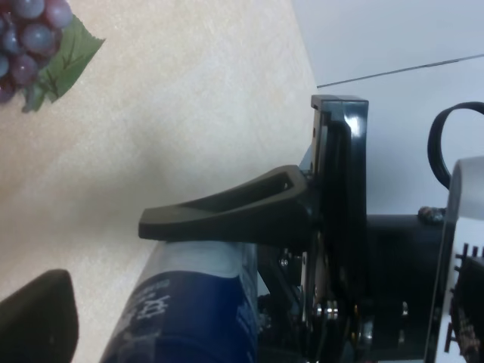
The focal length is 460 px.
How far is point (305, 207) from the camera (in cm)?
16.3
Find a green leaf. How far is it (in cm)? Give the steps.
Position in the image: (79, 45)
Opposite edges: (31, 109), (87, 31)
Apparent span = sqrt((87 - 31)**2 + (109 - 31)**2) = 96 px
True span ~ 6.3 cm
Distance from the camera = focal length * true span / apparent span = 460 * 6.3 / 96 = 30.2 cm
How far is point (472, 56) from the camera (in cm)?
59.9
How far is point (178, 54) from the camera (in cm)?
43.1
